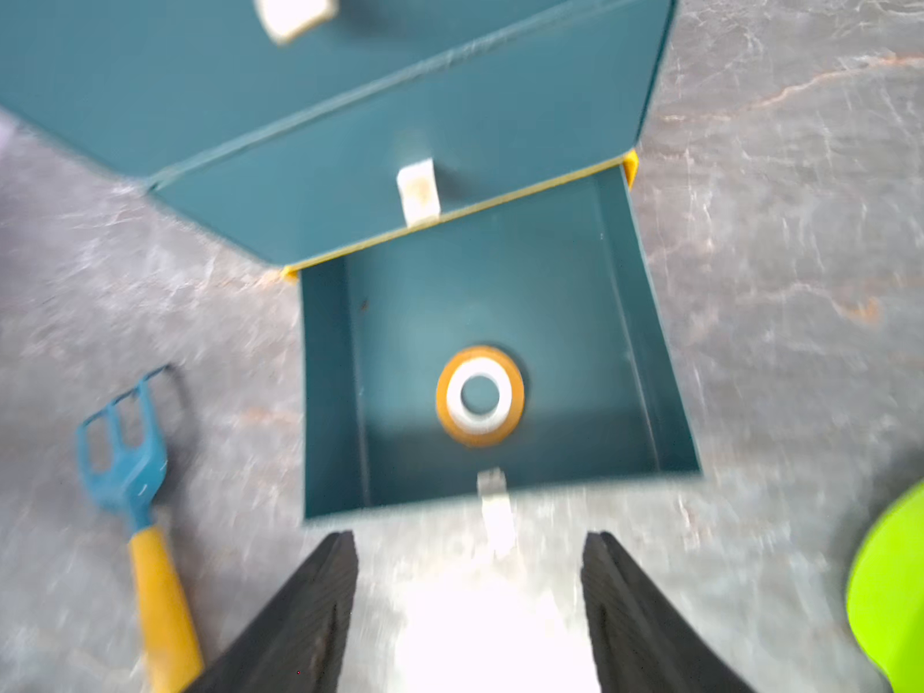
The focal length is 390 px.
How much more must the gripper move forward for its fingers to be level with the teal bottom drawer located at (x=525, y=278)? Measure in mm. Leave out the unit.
180
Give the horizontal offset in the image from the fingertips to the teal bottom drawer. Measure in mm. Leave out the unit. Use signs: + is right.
38
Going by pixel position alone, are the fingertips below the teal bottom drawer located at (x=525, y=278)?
yes
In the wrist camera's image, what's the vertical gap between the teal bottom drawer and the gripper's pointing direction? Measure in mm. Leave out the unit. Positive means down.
-7
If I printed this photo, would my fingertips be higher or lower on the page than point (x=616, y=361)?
lower
